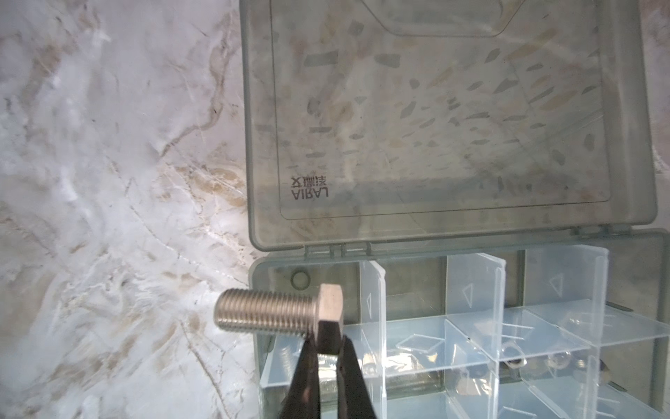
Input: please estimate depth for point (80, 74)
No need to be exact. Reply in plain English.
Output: The depth of point (80, 74) is 6 inches.
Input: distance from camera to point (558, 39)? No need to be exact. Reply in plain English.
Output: From the lens, point (558, 39) is about 8 inches away.
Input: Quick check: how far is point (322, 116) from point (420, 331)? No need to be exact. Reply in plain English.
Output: Point (322, 116) and point (420, 331) are 7 inches apart.
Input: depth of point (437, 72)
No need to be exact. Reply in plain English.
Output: Point (437, 72) has a depth from the camera of 7 inches.
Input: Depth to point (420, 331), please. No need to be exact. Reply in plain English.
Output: Point (420, 331) is at a depth of 7 inches.
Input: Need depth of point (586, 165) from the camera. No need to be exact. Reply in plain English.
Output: The depth of point (586, 165) is 8 inches.
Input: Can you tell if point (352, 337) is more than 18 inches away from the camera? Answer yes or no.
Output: No
